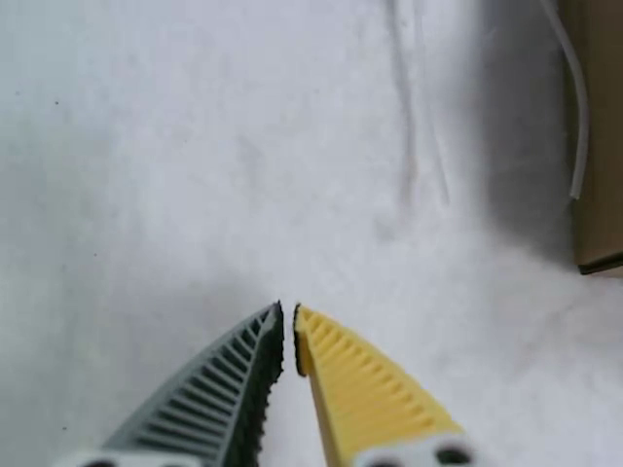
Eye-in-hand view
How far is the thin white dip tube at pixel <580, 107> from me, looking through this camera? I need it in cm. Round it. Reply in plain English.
Its depth is about 16cm.
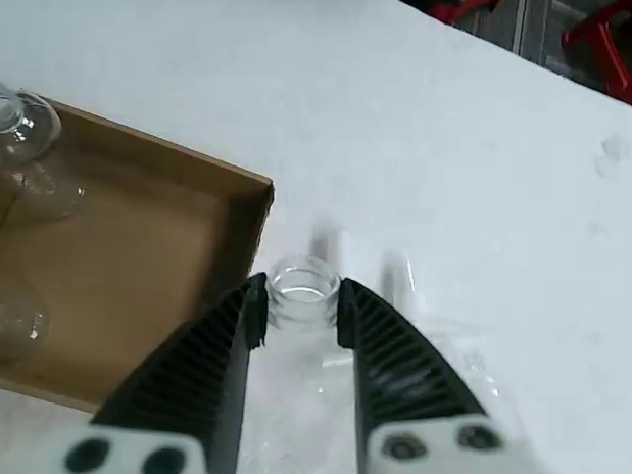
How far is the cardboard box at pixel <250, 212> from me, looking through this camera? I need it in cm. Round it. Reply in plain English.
Its depth is about 34cm.
